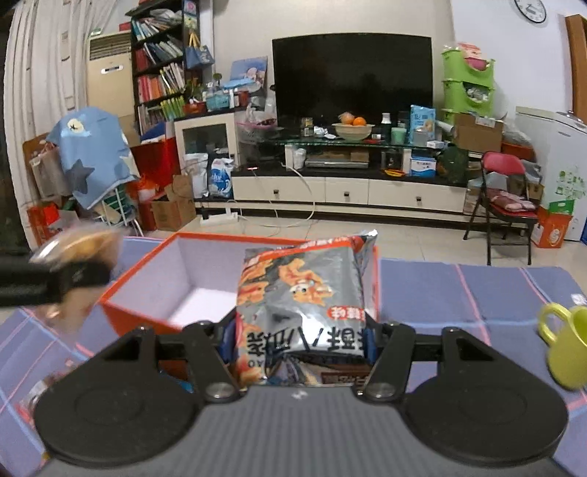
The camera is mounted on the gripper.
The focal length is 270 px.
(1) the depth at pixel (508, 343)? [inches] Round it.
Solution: Approx. 11 in.
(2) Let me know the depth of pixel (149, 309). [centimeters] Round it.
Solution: Approx. 32 cm.
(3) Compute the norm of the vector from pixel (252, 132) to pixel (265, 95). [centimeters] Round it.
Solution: Approx. 48 cm.
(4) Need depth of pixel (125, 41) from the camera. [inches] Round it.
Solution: Approx. 60 in.
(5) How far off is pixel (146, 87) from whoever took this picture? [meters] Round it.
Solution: Approx. 1.77 m.
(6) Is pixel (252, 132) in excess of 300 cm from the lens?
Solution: Nope.
